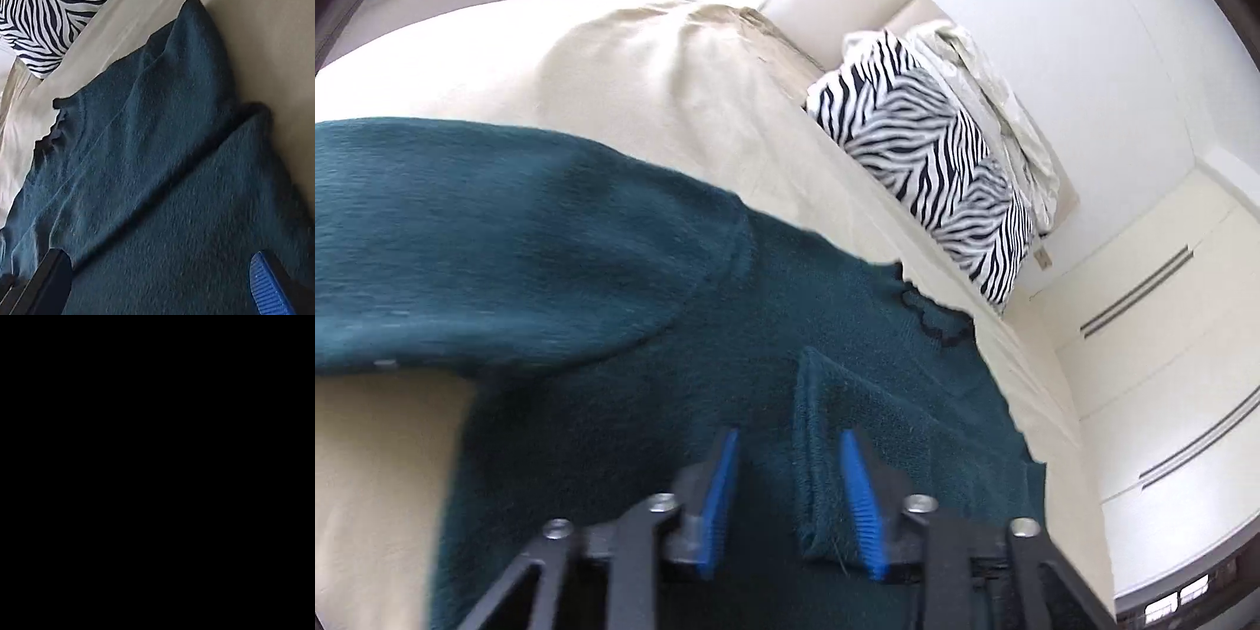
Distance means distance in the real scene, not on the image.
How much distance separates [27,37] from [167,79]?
2.043 feet

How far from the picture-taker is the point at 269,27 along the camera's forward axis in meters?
0.22

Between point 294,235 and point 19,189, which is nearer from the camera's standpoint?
point 294,235

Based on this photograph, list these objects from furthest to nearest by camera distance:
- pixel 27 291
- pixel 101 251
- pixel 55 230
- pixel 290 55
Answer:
pixel 55 230 > pixel 101 251 > pixel 290 55 > pixel 27 291

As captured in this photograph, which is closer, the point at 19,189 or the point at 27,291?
the point at 27,291

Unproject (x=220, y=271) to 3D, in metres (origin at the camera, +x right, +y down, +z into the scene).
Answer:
(0.032, 0.058, 0.164)

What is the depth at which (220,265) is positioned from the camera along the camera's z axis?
16.5cm

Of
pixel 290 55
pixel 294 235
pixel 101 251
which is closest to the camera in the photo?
pixel 294 235

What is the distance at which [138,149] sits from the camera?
0.859 ft

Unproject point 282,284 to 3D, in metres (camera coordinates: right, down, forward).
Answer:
(0.036, 0.036, 0.088)

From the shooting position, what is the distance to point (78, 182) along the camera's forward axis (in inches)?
12.77

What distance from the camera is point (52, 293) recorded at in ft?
0.31

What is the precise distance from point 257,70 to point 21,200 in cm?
40.2

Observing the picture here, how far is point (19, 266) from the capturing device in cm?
38.4

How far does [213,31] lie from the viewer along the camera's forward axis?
26.4 cm

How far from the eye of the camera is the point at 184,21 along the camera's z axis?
286mm

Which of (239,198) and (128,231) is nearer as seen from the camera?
(239,198)

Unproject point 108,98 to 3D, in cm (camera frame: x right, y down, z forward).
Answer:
(-5.0, -6.2, 34.5)

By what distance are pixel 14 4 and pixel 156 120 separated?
26.67 inches

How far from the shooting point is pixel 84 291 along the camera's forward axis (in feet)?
0.81

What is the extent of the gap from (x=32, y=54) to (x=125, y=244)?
2.260 feet

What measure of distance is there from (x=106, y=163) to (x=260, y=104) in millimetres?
147

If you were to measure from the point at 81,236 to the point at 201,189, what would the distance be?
13.5 centimetres
